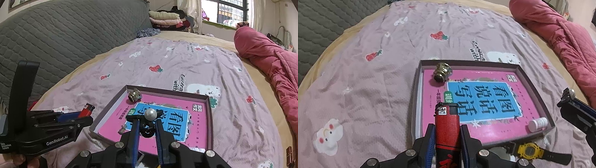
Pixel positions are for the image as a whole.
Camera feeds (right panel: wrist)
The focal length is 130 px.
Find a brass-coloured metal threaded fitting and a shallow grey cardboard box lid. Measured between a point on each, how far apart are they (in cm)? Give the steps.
Brass-coloured metal threaded fitting: at (441, 73), depth ≈ 29.1 cm
Shallow grey cardboard box lid: at (538, 95), depth ≈ 28.4 cm
Offset in the image plane ≈ 25.7 cm
Depth offset = 29.1 - 28.4 = 0.7 cm
Straight-line distance = √(offset in the image plane² + depth offset²) = √(25.7² + 0.7²) = 25.7 cm
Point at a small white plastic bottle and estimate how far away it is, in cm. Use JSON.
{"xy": [537, 124], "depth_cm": 22.4}
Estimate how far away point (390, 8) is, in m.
0.587
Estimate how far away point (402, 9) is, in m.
0.654
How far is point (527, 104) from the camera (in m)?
0.295
